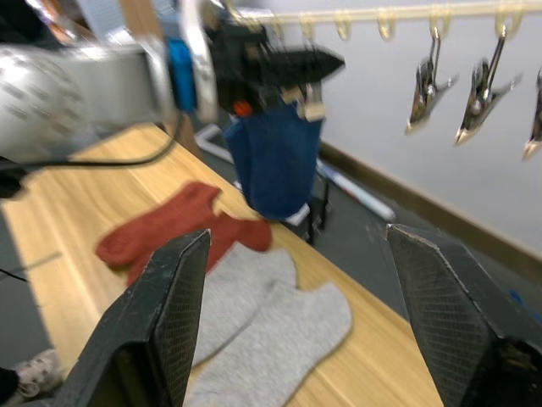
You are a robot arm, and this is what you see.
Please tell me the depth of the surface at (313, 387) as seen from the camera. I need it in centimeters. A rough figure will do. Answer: It's 32 centimeters away.
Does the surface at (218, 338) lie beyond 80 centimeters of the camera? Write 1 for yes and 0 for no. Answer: 0
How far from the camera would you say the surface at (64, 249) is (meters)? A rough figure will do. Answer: About 0.46 meters from the camera.
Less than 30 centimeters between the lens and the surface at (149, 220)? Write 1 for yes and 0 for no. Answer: 0
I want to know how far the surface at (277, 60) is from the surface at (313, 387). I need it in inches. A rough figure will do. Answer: I get 12 inches.
